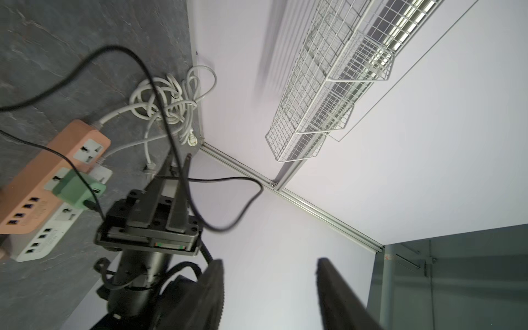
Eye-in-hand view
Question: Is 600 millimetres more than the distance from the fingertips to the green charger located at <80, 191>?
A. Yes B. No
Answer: A

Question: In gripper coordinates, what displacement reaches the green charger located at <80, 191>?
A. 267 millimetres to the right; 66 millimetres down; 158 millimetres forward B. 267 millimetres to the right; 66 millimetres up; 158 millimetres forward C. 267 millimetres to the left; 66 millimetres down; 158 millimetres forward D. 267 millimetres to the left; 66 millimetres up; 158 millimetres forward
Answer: C

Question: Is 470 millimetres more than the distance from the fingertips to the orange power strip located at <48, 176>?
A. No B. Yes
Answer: B

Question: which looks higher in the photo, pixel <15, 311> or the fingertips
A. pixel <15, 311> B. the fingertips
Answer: B

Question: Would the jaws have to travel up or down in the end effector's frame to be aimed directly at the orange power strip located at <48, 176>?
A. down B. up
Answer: A

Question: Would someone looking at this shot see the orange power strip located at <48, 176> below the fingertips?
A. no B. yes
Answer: A

